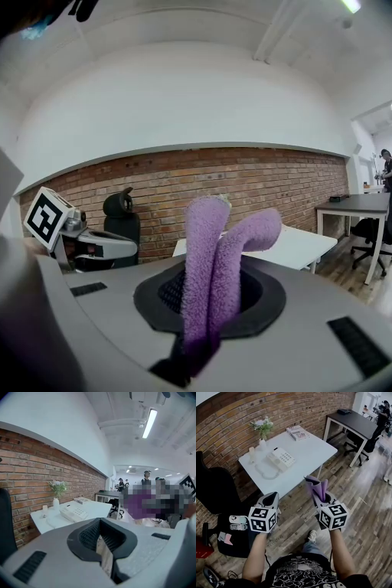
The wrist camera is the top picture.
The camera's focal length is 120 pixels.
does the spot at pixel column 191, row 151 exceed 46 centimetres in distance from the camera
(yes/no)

yes

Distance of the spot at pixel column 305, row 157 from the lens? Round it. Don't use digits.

ninety-six centimetres

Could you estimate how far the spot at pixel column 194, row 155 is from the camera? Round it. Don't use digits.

ninety centimetres

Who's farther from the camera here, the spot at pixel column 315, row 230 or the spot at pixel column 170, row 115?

the spot at pixel column 315, row 230

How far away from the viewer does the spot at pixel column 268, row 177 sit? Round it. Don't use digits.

ninety-two centimetres

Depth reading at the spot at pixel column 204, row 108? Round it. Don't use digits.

seventy-six centimetres

